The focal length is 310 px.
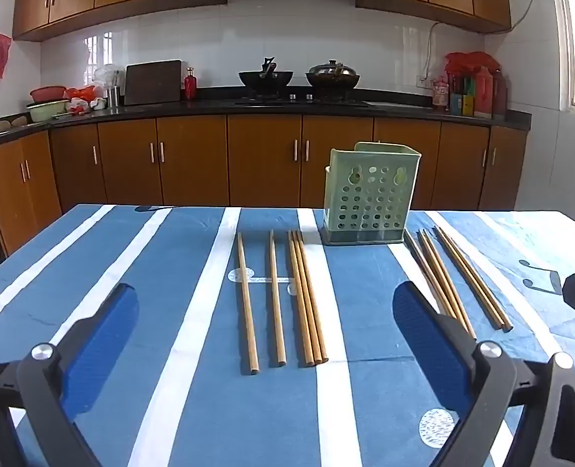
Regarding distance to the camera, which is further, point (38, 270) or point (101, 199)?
point (101, 199)

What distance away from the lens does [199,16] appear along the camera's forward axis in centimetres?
161.4

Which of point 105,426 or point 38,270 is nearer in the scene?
point 105,426

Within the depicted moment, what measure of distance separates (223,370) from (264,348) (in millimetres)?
45

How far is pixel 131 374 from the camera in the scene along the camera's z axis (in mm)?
221

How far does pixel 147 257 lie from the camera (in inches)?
15.46

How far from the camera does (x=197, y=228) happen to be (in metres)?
0.48

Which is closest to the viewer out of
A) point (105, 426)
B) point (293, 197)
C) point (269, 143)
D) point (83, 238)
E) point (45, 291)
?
point (105, 426)

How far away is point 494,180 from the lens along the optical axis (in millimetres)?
1612

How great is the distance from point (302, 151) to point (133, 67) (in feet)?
4.36

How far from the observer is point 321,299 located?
13.22 inches

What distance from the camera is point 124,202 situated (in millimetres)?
1579

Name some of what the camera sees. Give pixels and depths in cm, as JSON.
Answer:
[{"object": "blue striped tablecloth", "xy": [193, 451], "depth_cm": 16.8}, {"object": "pale green perforated holder", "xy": [369, 200], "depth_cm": 42.2}, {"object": "dark kitchen counter", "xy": [319, 105], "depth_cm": 145.2}]

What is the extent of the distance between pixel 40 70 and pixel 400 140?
108.14 inches

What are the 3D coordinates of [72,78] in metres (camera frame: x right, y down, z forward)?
(-1.643, -1.150, 1.708)

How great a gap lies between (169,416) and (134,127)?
155.5cm

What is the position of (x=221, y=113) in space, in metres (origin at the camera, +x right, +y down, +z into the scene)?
(-0.321, -0.582, 1.399)

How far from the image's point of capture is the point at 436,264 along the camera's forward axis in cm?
39.1
